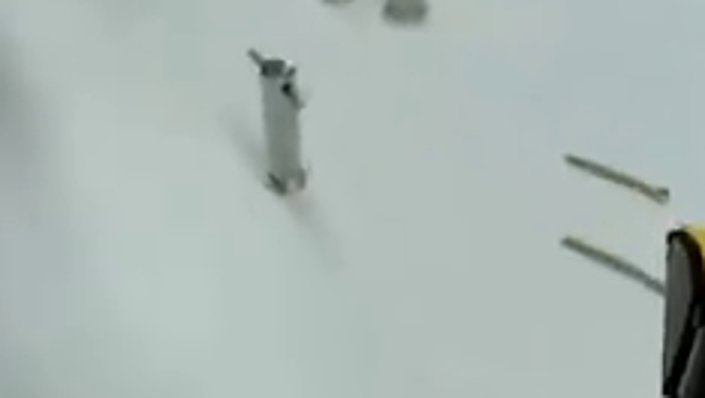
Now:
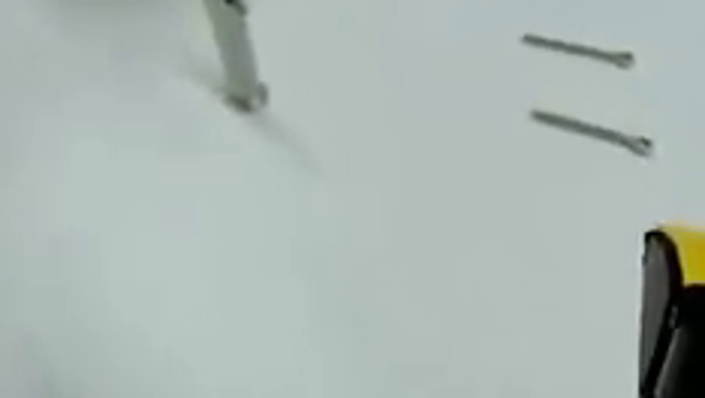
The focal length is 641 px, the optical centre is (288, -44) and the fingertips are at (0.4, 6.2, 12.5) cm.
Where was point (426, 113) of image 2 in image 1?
[461, 221]
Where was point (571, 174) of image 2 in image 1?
[592, 306]
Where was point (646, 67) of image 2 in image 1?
[679, 199]
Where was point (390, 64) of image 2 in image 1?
[433, 165]
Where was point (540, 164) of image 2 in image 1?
[564, 292]
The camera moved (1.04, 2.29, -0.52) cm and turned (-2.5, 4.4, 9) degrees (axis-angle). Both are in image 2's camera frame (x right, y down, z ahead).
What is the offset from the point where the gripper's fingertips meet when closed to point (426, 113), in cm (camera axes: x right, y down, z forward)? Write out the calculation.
In image 1: (461, 221)
Lens distortion: too large to triangulate
Depth ≈ 25.2 cm
Right of the camera ≈ 5.6 cm
Down from the camera ≈ 6.4 cm
From the fingertips = (right, down, depth) − fingertips = (5.6, 6.4, 25.2) − (0.4, 6.2, 12.5) = (5.2, 0.2, 12.7) cm
Would the fingertips close on that exact spot? no
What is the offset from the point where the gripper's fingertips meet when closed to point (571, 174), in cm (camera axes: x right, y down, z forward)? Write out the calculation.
In image 1: (592, 306)
Lens distortion: too large to triangulate
Depth ≈ 21.3 cm
Right of the camera ≈ 10.6 cm
Down from the camera ≈ 8.1 cm
From the fingertips = (right, down, depth) − fingertips = (10.6, 8.1, 21.3) − (0.4, 6.2, 12.5) = (10.2, 1.9, 8.8) cm
Would the fingertips close on that exact spot? no
